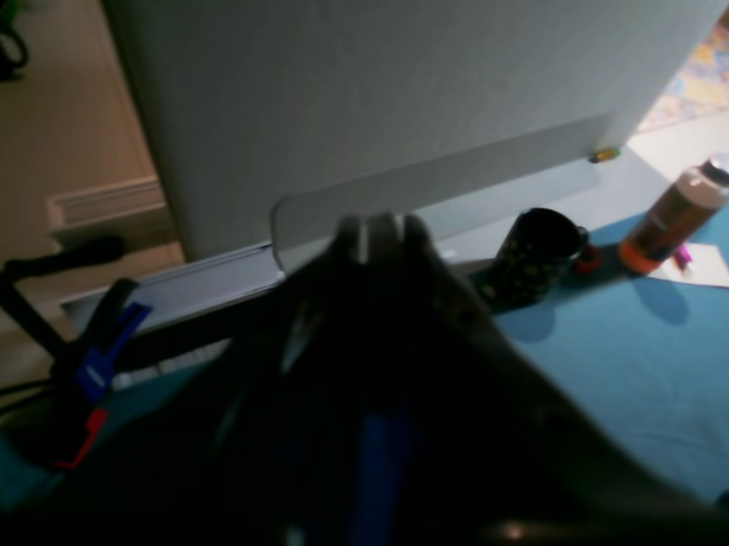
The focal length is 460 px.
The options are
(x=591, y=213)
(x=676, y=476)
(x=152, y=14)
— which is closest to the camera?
(x=152, y=14)

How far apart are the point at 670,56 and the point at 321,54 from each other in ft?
1.75

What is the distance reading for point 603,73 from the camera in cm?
58.9

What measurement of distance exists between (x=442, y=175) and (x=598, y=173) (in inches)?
12.01

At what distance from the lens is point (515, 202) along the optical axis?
686 millimetres

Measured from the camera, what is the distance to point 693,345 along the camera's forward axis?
0.56 metres

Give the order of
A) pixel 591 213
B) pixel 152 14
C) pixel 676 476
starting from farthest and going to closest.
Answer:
pixel 591 213 → pixel 676 476 → pixel 152 14

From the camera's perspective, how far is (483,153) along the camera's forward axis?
61.2 cm

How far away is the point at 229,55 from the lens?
351 mm

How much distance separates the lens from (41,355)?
19.19 inches

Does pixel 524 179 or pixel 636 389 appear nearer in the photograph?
pixel 636 389

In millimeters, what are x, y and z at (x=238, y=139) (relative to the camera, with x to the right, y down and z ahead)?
(-111, -119, 416)

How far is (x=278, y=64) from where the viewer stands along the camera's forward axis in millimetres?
375

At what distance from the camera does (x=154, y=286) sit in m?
0.50

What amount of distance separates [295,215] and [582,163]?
0.50 m

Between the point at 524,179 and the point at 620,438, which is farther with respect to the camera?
the point at 524,179

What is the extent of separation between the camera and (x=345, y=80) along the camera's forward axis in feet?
1.36

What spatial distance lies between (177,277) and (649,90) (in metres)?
0.71

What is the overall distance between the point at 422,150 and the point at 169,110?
28.8 cm

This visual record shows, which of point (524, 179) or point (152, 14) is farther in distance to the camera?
point (524, 179)

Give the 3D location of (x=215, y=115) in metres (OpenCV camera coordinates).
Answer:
(-0.122, -0.130, 0.388)

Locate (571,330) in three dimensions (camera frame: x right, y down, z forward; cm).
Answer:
(25.6, 7.1, 56.2)

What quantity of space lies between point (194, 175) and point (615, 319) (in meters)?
0.52
